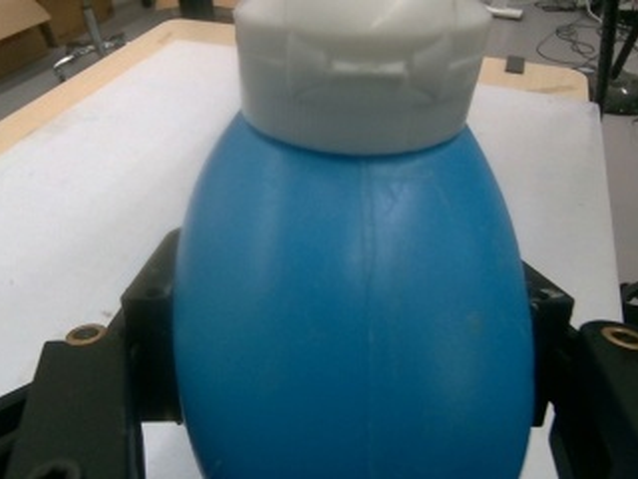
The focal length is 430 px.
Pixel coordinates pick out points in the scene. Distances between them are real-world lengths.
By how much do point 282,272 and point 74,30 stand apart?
3051 millimetres

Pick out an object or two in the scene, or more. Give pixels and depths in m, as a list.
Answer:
- bottle (353, 300): 0.059 m

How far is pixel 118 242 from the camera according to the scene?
304 millimetres

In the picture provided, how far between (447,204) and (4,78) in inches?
109.76

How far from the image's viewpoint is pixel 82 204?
0.333 m

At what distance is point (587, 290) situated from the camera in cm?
28.4

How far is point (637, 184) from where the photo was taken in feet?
4.430

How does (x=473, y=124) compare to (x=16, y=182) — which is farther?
(x=473, y=124)

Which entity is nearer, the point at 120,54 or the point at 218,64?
the point at 218,64

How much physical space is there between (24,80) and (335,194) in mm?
2678

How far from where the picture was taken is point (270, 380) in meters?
0.060

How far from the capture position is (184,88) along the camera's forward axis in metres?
0.468

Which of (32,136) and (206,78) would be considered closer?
(32,136)

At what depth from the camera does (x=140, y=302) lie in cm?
7.4

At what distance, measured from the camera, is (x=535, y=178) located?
1.190ft

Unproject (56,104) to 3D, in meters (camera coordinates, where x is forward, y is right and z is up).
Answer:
(0.479, -0.306, 0.157)

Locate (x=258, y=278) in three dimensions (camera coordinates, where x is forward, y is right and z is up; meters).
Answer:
(0.062, -0.009, -0.006)

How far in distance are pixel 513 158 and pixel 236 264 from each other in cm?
37.0
